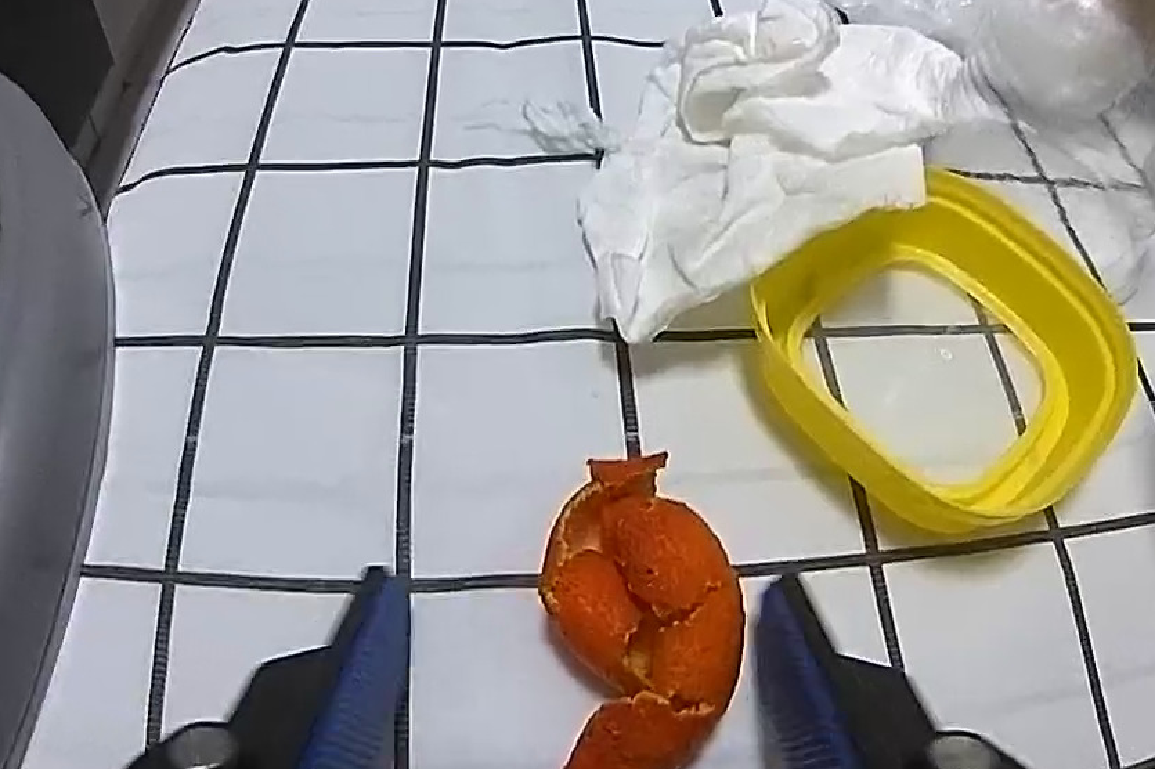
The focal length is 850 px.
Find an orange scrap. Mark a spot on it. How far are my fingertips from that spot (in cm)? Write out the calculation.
Where the fingertips would meet: at (583, 597), depth ≈ 13.1 cm
Orange scrap: at (639, 588), depth ≈ 11.3 cm
Forward = object depth - fingertip depth = 11.3 - 13.1 = -1.8 cm
Right of the fingertips ≈ 0.8 cm
Down from the fingertips ≈ -0.6 cm
Distance = √(forward² + right² + down²) = √((-1.8)² + 0.8² + (-0.6)²) = 2.1 cm
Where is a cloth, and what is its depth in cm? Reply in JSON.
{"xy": [786, 121], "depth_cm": 16.4}
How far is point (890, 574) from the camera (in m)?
0.134
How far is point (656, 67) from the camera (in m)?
0.198
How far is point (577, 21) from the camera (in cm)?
21.5
